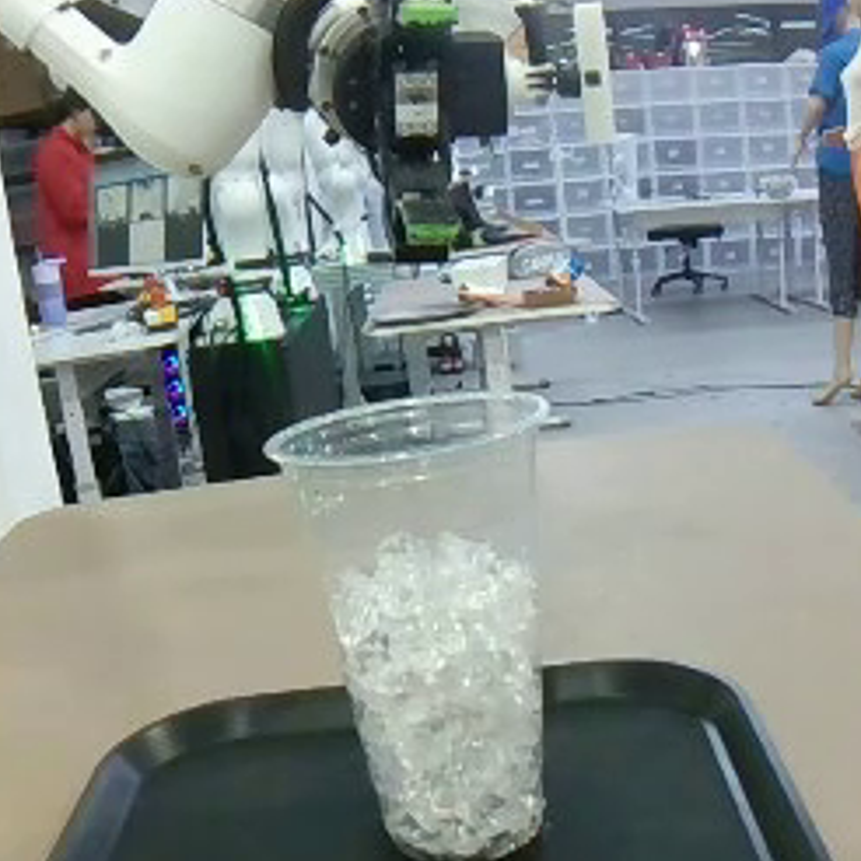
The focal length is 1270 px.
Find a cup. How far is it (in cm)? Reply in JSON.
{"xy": [414, 488], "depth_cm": 36.0}
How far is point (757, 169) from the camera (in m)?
5.287
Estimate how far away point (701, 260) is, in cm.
545.2
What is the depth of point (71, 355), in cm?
281.6
